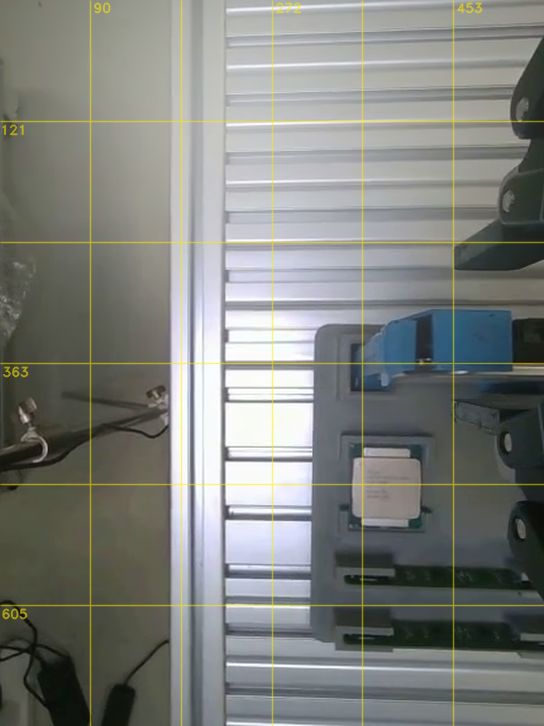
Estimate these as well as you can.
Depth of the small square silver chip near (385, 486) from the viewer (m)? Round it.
Looking through the camera, the small square silver chip near (385, 486) is about 0.29 meters away.
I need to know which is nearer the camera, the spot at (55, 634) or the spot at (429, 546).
The nearer to the camera, of the spot at (55, 634) and the spot at (429, 546), is the spot at (429, 546).
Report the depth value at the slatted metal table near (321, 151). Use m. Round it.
The slatted metal table near (321, 151) appears at a camera distance of 0.32 meters.
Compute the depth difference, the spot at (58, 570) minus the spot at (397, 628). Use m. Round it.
The spot at (58, 570) is farther from the camera than the spot at (397, 628) by 0.90 meters.
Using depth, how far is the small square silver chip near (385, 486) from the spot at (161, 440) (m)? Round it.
Straight-line distance, the small square silver chip near (385, 486) to the spot at (161, 440): 0.96 meters.
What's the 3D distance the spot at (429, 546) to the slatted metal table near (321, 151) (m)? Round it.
The slatted metal table near (321, 151) lies at a distance from the spot at (429, 546) of about 0.27 meters.
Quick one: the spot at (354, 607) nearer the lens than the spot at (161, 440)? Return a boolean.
true
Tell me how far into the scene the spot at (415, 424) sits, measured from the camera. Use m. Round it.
Seen from the camera, the spot at (415, 424) lies at a depth of 0.30 meters.
